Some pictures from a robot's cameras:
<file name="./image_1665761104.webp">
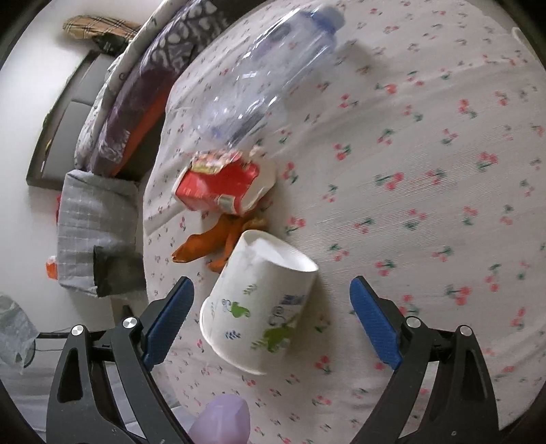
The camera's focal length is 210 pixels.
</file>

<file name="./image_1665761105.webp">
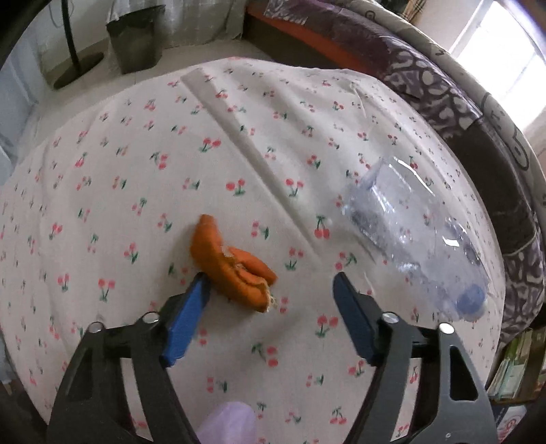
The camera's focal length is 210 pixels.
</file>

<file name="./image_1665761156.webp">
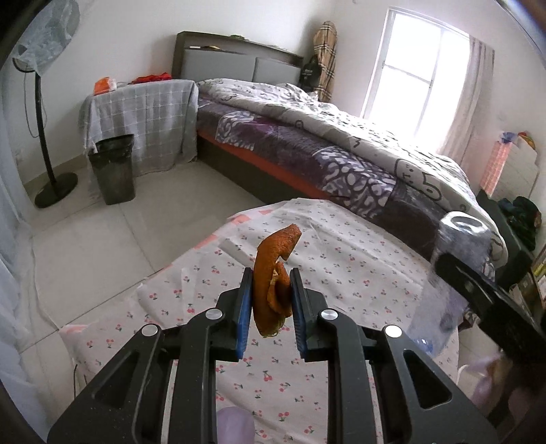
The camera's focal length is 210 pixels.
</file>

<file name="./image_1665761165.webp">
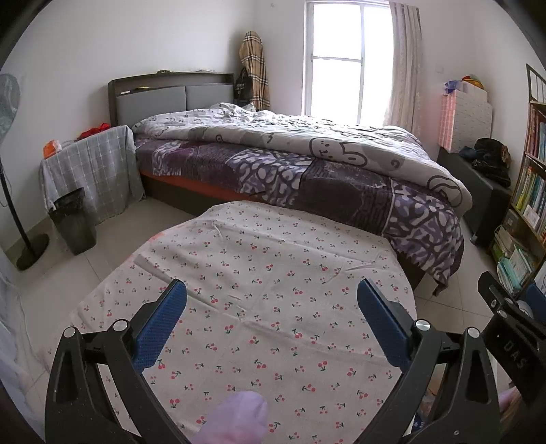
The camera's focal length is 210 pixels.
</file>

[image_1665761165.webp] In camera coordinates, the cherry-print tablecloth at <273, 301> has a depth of 344 millimetres.
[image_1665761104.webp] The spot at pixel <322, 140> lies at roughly 143 millimetres from the camera.
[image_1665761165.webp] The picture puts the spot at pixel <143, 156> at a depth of 1033 millimetres.
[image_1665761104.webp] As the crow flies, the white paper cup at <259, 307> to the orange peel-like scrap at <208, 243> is 97 millimetres.
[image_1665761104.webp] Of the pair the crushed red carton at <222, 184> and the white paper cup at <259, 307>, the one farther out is the crushed red carton.
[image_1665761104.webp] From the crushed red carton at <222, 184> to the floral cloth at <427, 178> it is 140 millimetres.
